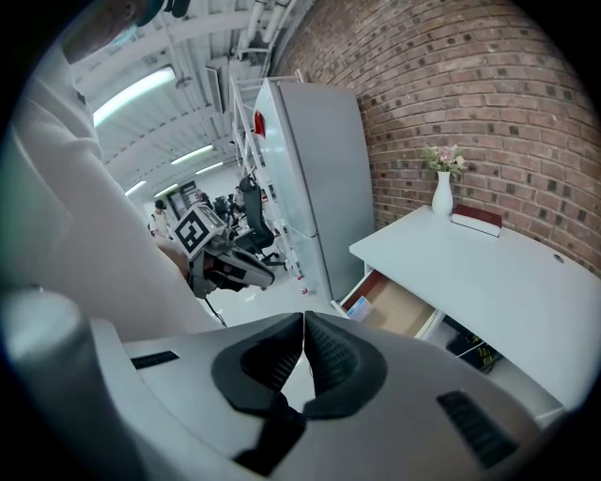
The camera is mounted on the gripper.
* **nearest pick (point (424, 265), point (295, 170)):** Point (424, 265).
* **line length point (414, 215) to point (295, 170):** 66.8 cm.
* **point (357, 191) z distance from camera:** 91.3 cm.
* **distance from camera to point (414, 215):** 61.8 cm.
